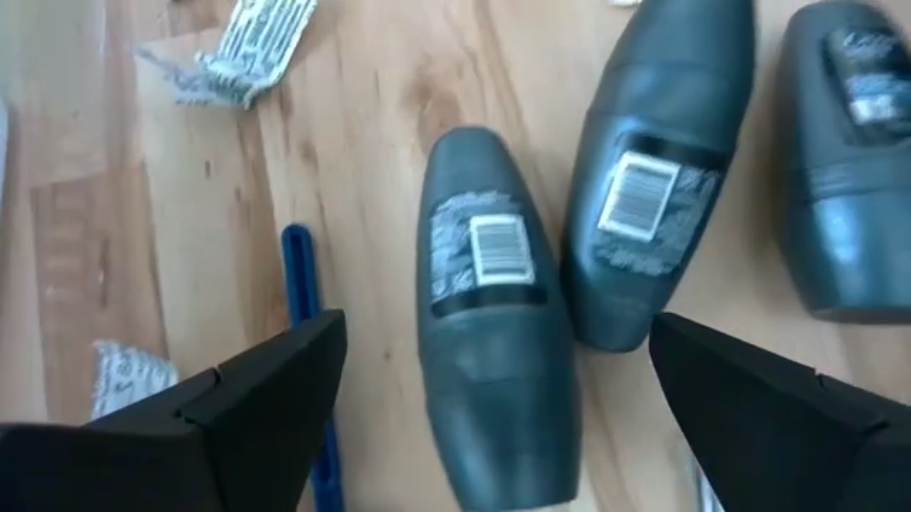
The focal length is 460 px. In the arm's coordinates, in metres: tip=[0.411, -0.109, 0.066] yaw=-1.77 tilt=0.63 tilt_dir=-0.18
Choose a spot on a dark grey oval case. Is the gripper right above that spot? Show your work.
Dark grey oval case: at (490, 354)
Spot straight below the gripper: (498, 345)
Gap right in the picture ≈ -0.002 m
Gap up in the picture ≈ -0.002 m
Picture right, in the arm's axes = (cos(yaw), sin(yaw)) = (cos(-1.77), sin(-1.77)) = (-0.198, -0.980)
Picture up, in the arm's axes = (-sin(yaw), cos(yaw)) = (0.980, -0.198)
Move = gap right · picture right + gap up · picture up = -0.002 · (-0.198, -0.980) + (-0.002) · (0.980, -0.198) = (-0.002, 0.002) m
Goal = tip + move = (0.411, -0.109) + (-0.002, 0.002) = (0.409, -0.107) m
Length of the move = √((-0.002)² + 0.002²) = 0.003 m
Lined up (within 0.02 m)? 0.003 < 0.02, so yes
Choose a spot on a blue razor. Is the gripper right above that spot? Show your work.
Blue razor: at (298, 285)
Spot straight below the gripper: (498, 345)
Gap right in the picture ≈ -0.066 m
Gap up in the picture ≈ 0.023 m
Picture right, in the arm's axes = (cos(yaw), sin(yaw)) = (cos(-1.77), sin(-1.77)) = (-0.198, -0.980)
Picture up, in the arm's axes = (-sin(yaw), cos(yaw)) = (0.980, -0.198)
Move = gap right · picture right + gap up · picture up = -0.066 · (-0.198, -0.980) + 0.023 · (0.980, -0.198) = (0.036, 0.060) m
Goal = tip + move = (0.411, -0.109) + (0.036, 0.060) = (0.447, -0.049) m
Length of the move = √(0.036² + 0.060²) = 0.070 m
Lined up (within 0.02 m)? 0.070 ≥ 0.02, so no
